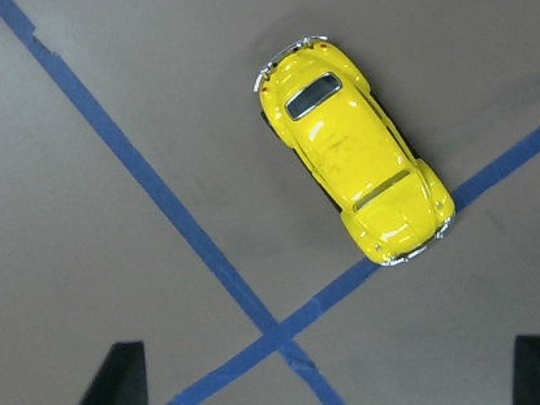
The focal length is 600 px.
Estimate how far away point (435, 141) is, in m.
0.293
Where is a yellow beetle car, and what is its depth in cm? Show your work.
Location: (396, 206)
Edge pixels: (315, 178), (390, 121)
Apparent size = √((390 - 315)² + (178 - 121)²) = 94 px
Physical size ≈ 4.2 cm
Depth = focal length · physical size / apparent size = 600 · 4.2 / 94 = 26.8 cm
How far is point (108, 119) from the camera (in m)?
0.295
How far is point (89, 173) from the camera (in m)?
0.298
